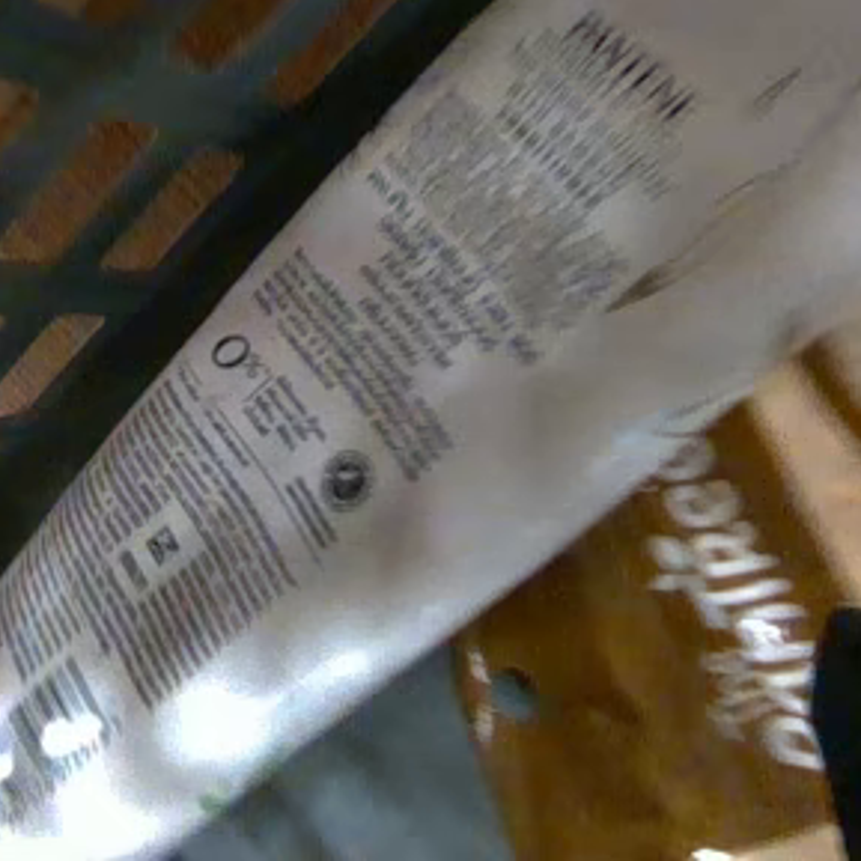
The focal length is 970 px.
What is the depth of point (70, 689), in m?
0.134
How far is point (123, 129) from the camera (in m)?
0.121
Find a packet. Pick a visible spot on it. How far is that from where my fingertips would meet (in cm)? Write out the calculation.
Where the fingertips would meet: at (369, 669), depth ≈ 9.5 cm
Packet: at (805, 37), depth ≈ 10.4 cm
Ahead = object depth - fingertip depth = 10.4 - 9.5 = 0.9 cm
Right of the fingertips ≈ 4.7 cm
Down from the fingertips ≈ -6.5 cm
Total distance = √(ahead² + right² + down²) = √(0.9² + 4.7² + (-6.5)²) = 8.1 cm
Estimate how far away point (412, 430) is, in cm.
11.8
